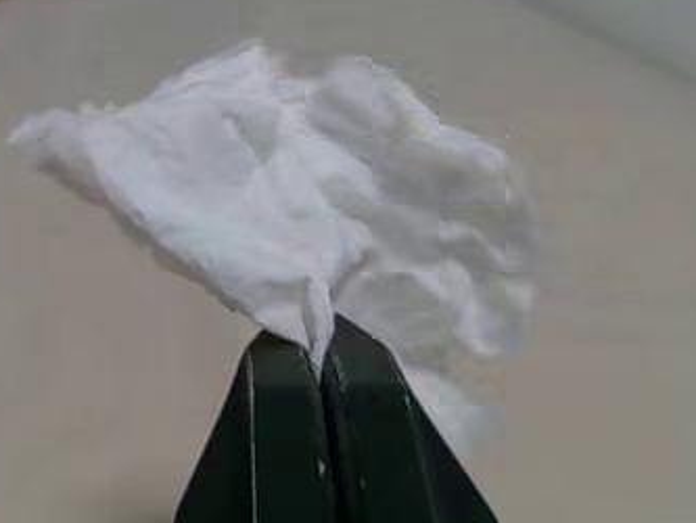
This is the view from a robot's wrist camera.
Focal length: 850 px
more distant of point (657, 51) / the crumpled white tissue at (291, 208) ... point (657, 51)
closer to viewer point (410, 457) vs point (625, 1) ... point (410, 457)
closer to viewer point (239, 174) vs point (19, 396) ... point (239, 174)
point (130, 134) distance from viewpoint (inches) ... 4.7
